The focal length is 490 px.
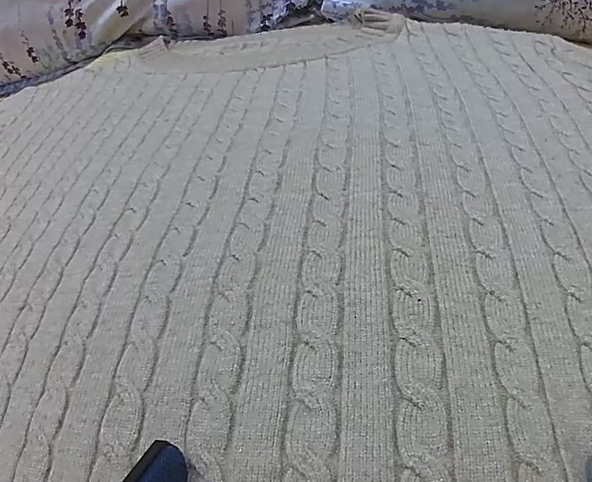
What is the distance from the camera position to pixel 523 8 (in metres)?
0.319

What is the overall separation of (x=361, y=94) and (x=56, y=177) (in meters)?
0.172

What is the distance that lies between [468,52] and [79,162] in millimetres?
250

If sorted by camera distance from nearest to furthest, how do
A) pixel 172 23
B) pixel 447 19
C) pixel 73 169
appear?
pixel 73 169 → pixel 447 19 → pixel 172 23

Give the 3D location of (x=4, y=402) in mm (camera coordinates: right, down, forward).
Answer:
(-98, 47, 134)

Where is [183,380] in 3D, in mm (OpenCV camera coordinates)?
(-32, 37, 129)

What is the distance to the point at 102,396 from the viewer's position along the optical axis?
0.425 ft

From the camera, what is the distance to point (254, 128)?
24.4cm

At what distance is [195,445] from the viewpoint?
0.372ft

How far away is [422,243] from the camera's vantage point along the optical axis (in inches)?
6.22

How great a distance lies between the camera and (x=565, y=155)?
0.192 metres

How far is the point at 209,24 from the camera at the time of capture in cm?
40.3

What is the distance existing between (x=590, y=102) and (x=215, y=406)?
245 millimetres

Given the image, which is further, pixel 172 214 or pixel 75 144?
pixel 75 144

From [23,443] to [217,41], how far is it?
0.353 m

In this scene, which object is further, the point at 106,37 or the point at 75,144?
the point at 106,37

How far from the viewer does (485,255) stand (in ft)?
0.490

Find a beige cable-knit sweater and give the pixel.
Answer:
(377,281)
